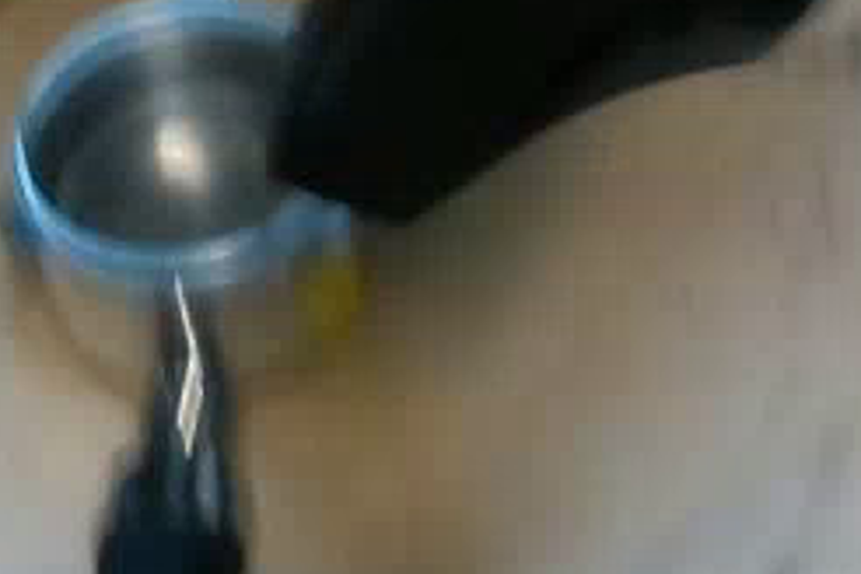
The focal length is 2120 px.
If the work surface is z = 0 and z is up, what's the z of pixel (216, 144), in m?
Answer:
About 0.018 m.
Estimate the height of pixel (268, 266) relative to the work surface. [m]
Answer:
About 0.036 m.
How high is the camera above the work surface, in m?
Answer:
About 0.329 m.
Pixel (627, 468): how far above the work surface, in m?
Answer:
About 0.000 m.
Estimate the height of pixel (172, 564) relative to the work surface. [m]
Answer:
About 0.024 m.
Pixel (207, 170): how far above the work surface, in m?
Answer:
About 0.016 m.
